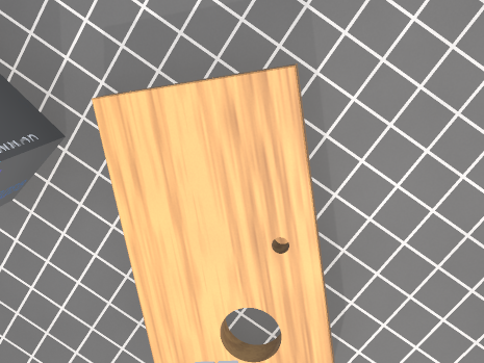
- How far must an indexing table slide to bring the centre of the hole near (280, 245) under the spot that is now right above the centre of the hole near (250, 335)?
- 0.044 m
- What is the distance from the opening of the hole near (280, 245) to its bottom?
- 0.011 m
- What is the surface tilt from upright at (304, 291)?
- 90 degrees
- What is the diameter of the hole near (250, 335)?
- 0.027 m
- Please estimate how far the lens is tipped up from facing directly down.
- 17 degrees
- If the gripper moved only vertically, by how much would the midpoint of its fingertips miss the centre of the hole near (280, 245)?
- 0.012 m
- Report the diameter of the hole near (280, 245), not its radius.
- 0.007 m
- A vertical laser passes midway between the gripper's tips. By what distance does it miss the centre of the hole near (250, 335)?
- 0.035 m
